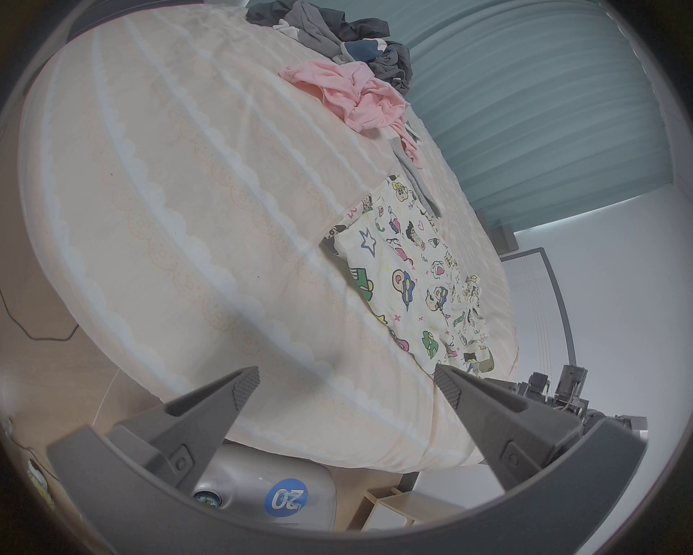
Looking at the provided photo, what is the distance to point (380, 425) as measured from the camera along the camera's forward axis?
0.615ft

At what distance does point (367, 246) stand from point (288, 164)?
12.7 centimetres

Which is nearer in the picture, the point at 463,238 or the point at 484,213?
the point at 463,238

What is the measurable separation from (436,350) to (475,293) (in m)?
0.412

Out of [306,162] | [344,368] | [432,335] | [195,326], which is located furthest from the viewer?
[432,335]

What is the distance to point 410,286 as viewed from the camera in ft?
0.762

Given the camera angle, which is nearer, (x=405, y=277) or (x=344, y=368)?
(x=344, y=368)

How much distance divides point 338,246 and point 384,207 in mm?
163

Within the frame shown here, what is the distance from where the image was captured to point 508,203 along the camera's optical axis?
49.24 inches

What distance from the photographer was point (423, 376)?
0.262 meters

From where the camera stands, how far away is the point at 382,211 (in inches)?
10.11

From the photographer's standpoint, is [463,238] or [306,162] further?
[463,238]

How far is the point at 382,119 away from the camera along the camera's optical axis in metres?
0.294

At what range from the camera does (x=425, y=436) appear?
0.241 m

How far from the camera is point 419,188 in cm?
42.2

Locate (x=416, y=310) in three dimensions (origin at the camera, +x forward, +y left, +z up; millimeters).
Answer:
(257, -102, -48)

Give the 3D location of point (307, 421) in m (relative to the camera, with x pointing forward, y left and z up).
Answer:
(0.138, 0.034, -0.127)

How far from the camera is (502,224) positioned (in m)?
1.413

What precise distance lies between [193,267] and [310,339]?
109 millimetres

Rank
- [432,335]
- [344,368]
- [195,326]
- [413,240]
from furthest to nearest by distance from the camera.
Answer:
[413,240] > [432,335] > [344,368] > [195,326]

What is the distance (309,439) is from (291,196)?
235mm

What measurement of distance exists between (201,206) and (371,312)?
0.196m

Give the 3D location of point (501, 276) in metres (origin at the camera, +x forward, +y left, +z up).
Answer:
(0.837, -0.846, 0.004)
